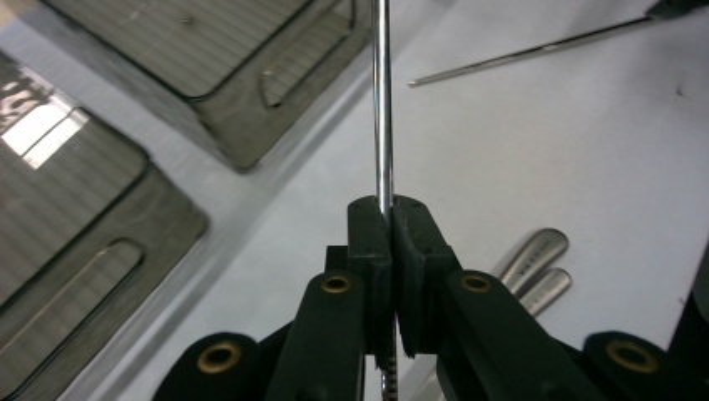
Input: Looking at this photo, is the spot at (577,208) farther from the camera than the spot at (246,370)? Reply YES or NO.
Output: YES
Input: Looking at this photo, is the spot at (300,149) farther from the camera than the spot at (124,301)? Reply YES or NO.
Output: YES
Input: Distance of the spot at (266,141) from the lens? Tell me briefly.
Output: Depth: 22.7 centimeters.
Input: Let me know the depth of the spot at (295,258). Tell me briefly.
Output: I'd estimate 21.1 centimeters.
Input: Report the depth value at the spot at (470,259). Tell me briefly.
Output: I'd estimate 20.9 centimeters.
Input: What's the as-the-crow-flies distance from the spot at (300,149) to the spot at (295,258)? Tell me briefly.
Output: About 7.3 centimeters apart.
